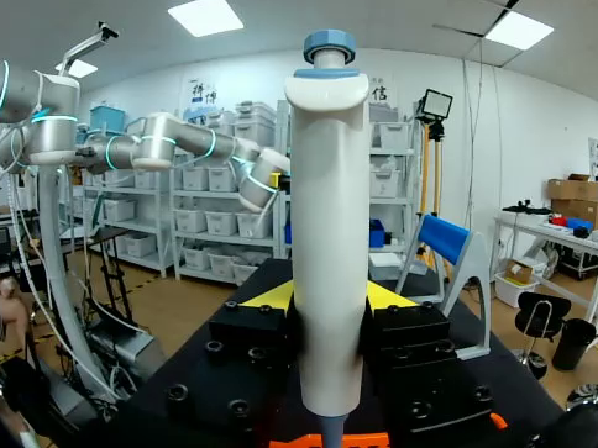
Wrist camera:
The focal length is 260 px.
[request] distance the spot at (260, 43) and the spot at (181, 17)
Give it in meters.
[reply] ~1.02m
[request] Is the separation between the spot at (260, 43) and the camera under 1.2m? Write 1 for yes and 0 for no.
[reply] 0
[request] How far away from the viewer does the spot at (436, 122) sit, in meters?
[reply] ~1.89m
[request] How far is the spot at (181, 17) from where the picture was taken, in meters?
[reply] ~1.69m
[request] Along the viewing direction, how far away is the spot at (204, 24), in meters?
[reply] ~1.87m
